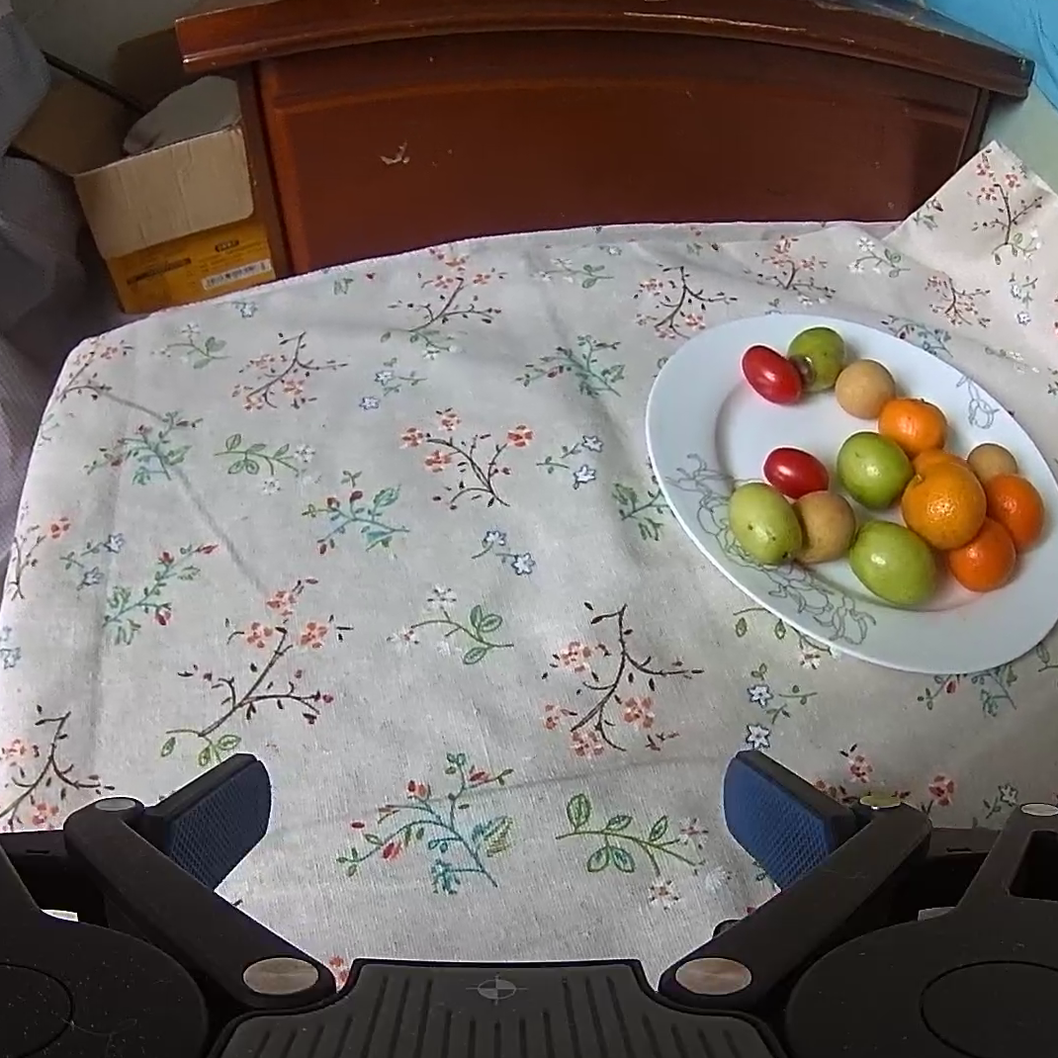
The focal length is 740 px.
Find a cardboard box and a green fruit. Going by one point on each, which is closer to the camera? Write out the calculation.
Cardboard box: at (176, 232), depth ≈ 44.2 cm
Green fruit: at (763, 522), depth ≈ 24.2 cm
Depths: 24.2 < 44.2
Answer: green fruit
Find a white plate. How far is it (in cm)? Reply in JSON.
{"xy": [708, 428], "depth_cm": 29.9}
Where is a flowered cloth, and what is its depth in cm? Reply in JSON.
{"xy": [357, 527], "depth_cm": 28.3}
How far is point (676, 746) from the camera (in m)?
0.229
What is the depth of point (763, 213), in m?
0.396
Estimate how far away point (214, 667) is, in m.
0.247
